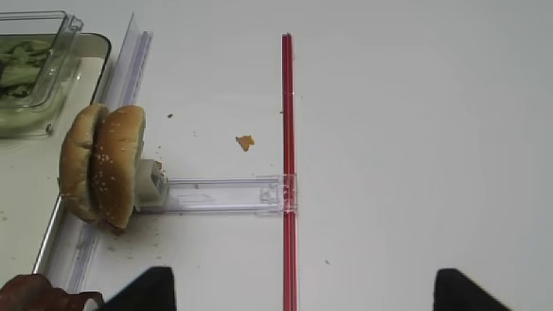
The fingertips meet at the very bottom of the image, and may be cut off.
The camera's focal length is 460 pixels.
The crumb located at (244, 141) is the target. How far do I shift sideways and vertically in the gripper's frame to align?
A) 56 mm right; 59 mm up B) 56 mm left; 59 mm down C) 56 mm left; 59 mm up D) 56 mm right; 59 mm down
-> B)
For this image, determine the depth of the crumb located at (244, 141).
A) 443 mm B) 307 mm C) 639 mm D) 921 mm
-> A)
